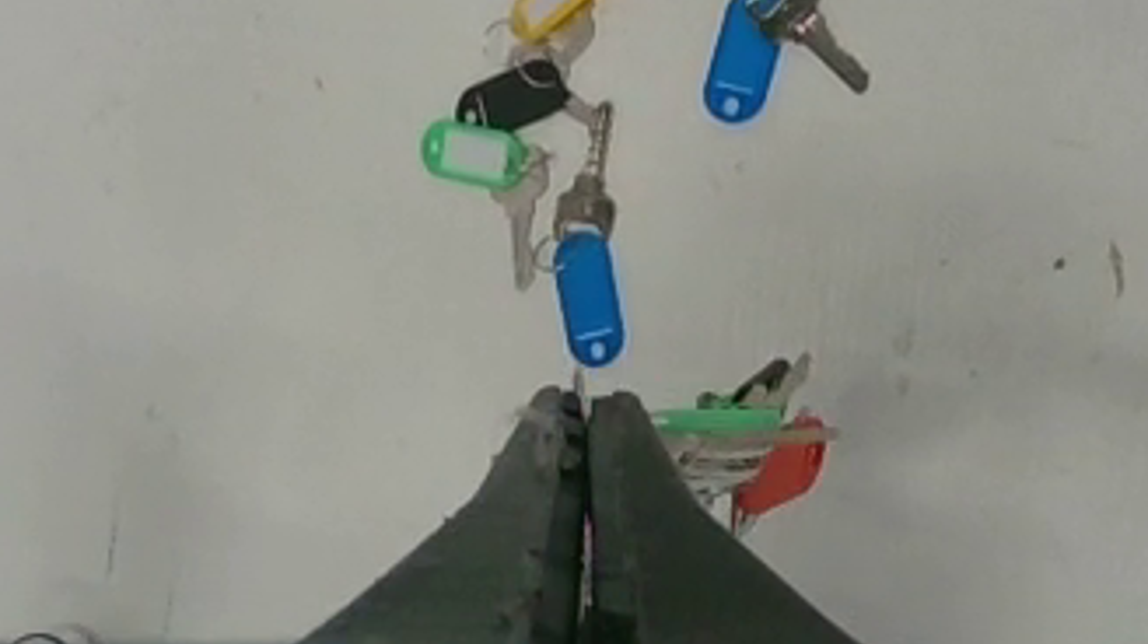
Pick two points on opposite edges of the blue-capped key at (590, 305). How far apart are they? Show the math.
True size ≈ 4.7 cm
Edge pixels: (577, 234), (601, 365)
Apparent size = √((601 - 577)² + (365 - 234)²) = 133 px
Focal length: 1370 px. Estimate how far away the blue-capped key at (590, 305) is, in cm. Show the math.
Distance from the camera = focal length × true size / apparent size = 1370 × 4.7 / 133 = 48.4 cm
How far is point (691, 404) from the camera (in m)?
0.462
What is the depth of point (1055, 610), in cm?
39.9
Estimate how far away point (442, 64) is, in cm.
52.9
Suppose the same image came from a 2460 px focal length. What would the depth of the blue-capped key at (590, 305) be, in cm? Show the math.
Distance from the camera = focal length × true size / apparent size = 2460 × 4.7 / 133 = 86.9 cm
